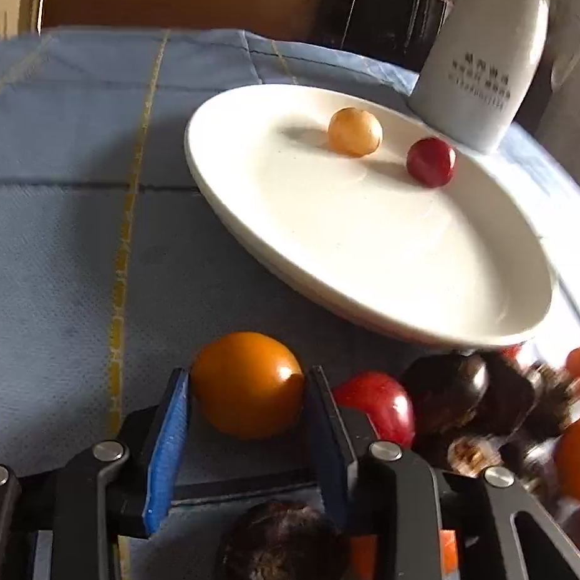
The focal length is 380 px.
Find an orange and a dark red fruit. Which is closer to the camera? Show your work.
Orange: at (245, 377), depth ≈ 11.5 cm
Dark red fruit: at (429, 157), depth ≈ 26.1 cm
Comparison: 11.5 < 26.1
Closer to the camera: orange
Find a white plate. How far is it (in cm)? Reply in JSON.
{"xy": [449, 264], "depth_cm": 21.9}
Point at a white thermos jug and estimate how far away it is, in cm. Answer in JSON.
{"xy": [481, 64], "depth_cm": 32.7}
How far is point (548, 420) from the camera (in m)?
0.144
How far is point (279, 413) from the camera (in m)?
0.116
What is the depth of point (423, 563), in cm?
4.6
